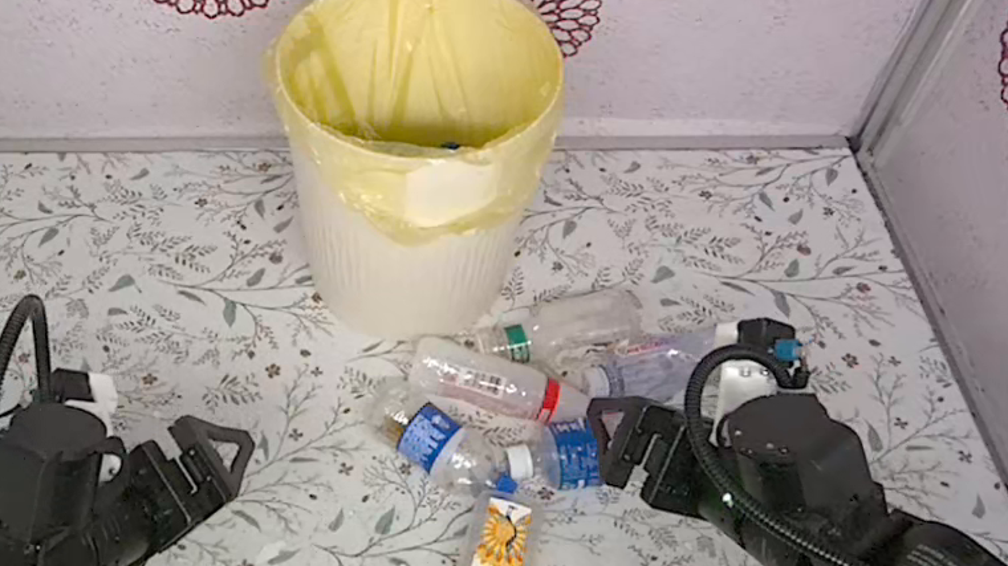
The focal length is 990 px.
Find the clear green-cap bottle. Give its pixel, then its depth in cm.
(596, 316), 107.5 cm
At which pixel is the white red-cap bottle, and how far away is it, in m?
(492, 375), 0.960 m
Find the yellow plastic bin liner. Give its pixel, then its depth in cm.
(422, 102), 107.9 cm
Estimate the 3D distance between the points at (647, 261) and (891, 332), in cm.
26.5
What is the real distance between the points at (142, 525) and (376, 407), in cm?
36.1
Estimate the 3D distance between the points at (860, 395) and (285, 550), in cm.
60.7
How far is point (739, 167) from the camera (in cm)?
121.9
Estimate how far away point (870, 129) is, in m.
1.249
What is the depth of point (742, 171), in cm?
121.2
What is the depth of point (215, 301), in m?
1.089
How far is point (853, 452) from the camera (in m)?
0.549
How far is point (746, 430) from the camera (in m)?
0.572
